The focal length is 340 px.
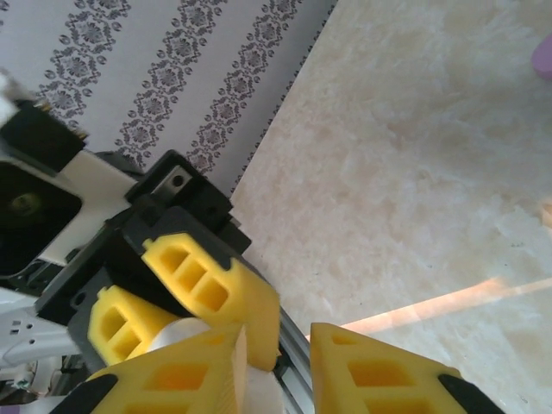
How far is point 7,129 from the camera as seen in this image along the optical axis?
110 mm

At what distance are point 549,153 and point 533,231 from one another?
77mm

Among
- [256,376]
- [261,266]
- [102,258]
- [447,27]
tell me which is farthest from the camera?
[261,266]

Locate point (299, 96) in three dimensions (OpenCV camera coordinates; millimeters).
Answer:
(45, -220, 652)

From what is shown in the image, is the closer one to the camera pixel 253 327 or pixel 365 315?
pixel 253 327

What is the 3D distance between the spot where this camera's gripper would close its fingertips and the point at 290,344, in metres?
0.419

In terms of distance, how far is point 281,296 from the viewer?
523 millimetres

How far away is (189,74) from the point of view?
25.36 inches

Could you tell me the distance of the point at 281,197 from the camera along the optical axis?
23.47 inches

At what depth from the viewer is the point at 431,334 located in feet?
1.138

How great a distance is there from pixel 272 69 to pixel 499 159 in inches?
19.85

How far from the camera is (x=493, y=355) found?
30.3 centimetres

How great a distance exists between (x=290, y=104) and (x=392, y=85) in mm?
228

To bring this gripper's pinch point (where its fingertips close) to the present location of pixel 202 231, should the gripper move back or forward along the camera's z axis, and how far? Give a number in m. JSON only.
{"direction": "forward", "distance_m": 0.041}

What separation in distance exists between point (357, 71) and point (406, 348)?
42.1 cm

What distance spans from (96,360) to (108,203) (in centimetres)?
6.8

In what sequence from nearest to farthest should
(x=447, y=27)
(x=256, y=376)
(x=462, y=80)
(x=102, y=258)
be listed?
(x=256, y=376) → (x=102, y=258) → (x=462, y=80) → (x=447, y=27)

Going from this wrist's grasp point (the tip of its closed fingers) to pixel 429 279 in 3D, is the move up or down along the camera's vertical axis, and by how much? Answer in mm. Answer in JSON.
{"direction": "down", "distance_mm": 40}

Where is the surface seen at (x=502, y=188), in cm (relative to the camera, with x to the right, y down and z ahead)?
(22.9, -2.2, 34.0)

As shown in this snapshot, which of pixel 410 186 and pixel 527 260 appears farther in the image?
pixel 410 186

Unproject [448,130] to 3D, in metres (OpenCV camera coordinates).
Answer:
(0.205, -0.096, 0.402)

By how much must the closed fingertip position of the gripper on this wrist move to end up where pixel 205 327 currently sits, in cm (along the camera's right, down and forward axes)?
(-2.4, 0.4, 2.1)

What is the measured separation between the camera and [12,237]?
11.8cm

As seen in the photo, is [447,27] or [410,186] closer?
[410,186]

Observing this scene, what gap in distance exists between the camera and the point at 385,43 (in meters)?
0.522

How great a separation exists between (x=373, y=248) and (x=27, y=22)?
0.599 m

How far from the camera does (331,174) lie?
524mm
